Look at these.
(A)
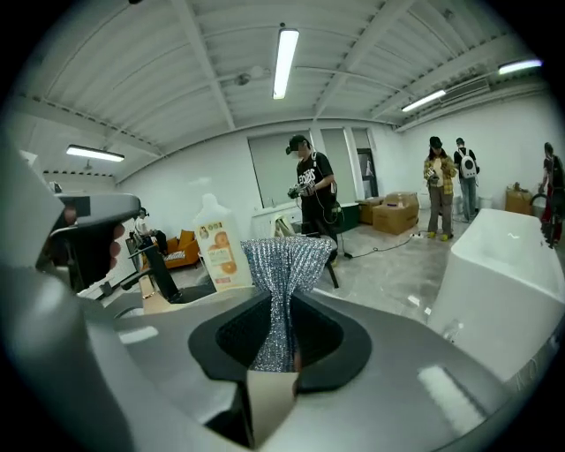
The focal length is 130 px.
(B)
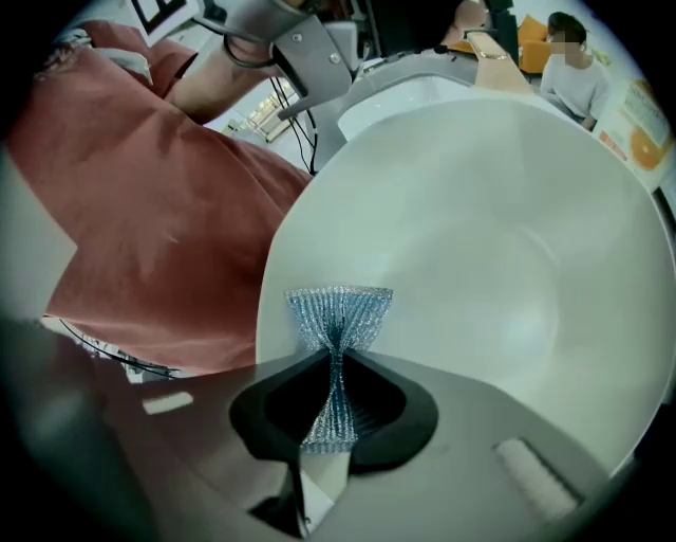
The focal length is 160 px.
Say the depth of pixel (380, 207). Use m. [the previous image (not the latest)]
2.19 metres.

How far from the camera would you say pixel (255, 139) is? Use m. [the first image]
2.72 metres.

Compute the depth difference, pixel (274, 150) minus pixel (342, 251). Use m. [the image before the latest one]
0.95 metres.

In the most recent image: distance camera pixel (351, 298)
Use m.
0.11 metres.

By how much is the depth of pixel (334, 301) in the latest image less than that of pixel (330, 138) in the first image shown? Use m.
2.79 metres.

